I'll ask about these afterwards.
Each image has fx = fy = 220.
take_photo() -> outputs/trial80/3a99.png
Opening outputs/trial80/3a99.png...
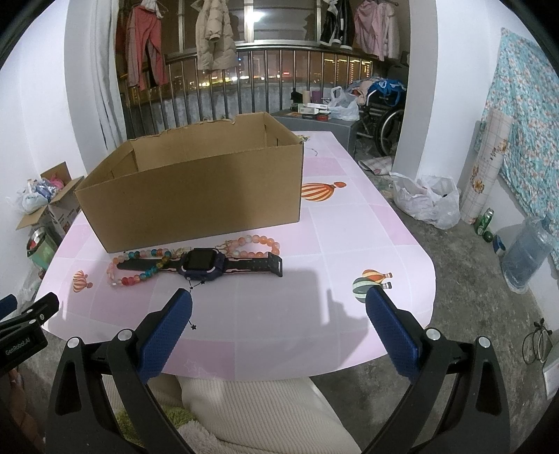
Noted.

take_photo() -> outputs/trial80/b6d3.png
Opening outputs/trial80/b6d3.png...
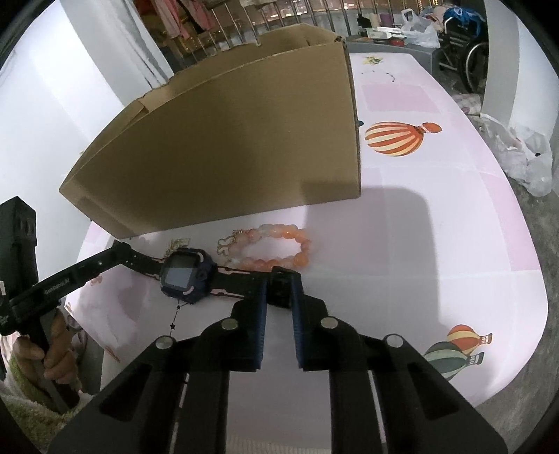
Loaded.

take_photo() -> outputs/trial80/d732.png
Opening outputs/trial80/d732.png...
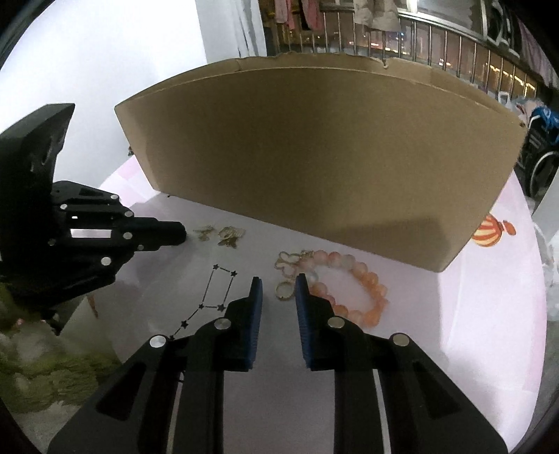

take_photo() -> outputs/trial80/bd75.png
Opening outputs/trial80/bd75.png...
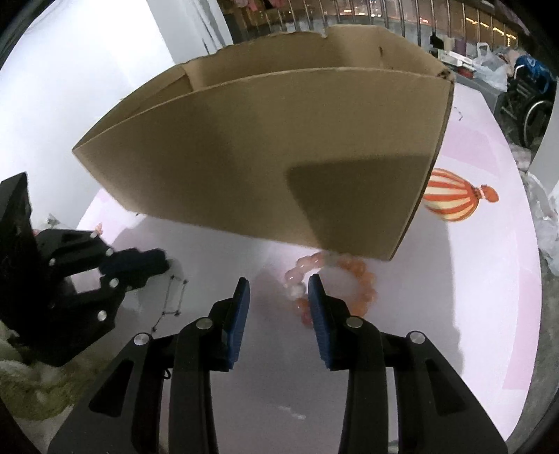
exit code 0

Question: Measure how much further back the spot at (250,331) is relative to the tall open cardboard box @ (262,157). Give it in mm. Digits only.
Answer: 42

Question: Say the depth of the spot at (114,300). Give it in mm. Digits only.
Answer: 115

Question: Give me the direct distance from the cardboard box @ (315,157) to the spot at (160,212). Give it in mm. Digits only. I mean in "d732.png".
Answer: 167

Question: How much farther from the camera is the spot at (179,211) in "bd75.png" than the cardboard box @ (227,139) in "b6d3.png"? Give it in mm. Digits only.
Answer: 50

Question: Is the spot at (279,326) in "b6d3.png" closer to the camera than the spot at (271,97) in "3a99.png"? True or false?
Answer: True.

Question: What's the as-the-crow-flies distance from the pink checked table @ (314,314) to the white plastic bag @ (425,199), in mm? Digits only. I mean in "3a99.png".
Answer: 1202

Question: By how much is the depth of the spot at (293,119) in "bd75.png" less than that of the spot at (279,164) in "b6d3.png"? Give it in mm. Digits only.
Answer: 68

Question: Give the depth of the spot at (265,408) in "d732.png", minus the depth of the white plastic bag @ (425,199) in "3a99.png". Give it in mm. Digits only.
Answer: -936

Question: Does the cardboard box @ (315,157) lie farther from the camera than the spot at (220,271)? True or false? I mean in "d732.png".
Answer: False.

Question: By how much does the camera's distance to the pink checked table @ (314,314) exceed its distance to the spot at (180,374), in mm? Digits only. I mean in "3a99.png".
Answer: 49

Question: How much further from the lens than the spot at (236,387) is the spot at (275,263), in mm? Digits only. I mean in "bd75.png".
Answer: 40

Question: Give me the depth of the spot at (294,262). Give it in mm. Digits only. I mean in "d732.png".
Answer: 143

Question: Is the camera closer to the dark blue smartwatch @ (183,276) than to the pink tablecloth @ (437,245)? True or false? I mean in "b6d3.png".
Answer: False.

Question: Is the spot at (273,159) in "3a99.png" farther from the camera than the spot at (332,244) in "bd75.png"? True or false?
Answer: True.

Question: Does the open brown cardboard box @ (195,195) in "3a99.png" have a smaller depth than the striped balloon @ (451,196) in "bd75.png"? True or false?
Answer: False.

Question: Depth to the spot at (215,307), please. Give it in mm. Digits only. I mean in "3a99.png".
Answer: 205

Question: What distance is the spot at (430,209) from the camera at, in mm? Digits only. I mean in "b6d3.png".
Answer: 129

